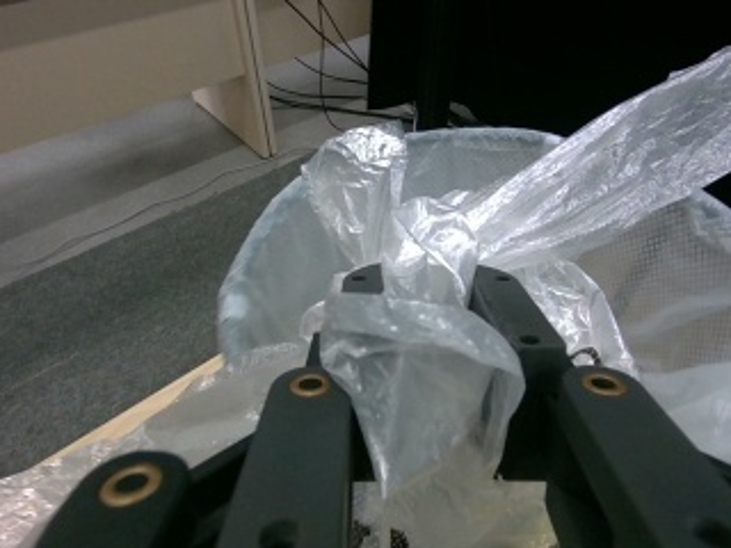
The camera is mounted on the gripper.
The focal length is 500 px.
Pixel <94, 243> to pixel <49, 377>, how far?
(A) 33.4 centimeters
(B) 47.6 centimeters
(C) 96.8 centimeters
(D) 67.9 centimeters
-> B
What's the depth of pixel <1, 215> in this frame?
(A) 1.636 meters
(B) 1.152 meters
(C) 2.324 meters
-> A
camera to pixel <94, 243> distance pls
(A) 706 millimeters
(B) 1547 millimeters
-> B
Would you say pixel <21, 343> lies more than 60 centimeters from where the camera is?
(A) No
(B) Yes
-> B
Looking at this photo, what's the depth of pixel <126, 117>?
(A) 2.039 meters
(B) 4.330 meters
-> A
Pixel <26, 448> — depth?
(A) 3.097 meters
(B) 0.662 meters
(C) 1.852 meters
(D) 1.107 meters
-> D
